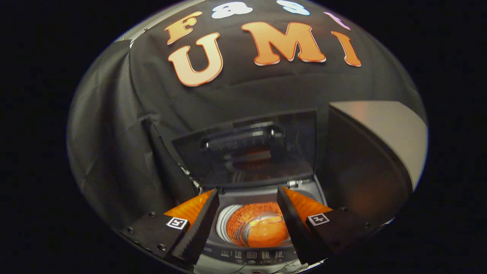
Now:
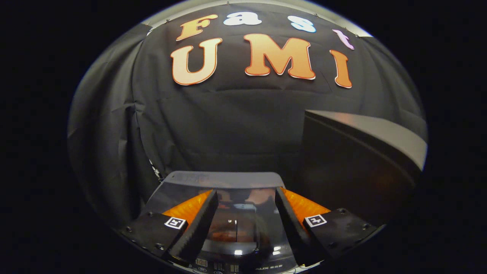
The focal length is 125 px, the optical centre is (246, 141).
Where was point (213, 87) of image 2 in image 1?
[226, 83]
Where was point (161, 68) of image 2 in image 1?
[163, 74]
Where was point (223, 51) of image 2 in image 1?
[224, 45]
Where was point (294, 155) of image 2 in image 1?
[319, 137]
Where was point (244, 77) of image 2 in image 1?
[255, 68]
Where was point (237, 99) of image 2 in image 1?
[254, 91]
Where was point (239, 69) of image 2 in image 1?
[248, 61]
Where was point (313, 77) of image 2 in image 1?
[324, 58]
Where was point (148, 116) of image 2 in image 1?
[166, 123]
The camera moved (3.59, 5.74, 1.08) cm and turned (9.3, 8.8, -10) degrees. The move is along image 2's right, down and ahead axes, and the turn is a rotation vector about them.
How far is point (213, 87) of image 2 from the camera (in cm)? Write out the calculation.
In image 1: (226, 83)
Lens distortion: too large to triangulate
Estimated depth: about 56.2 cm
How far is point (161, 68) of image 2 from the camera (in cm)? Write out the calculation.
In image 1: (163, 74)
Lens distortion: too large to triangulate
Estimated depth: about 51.3 cm
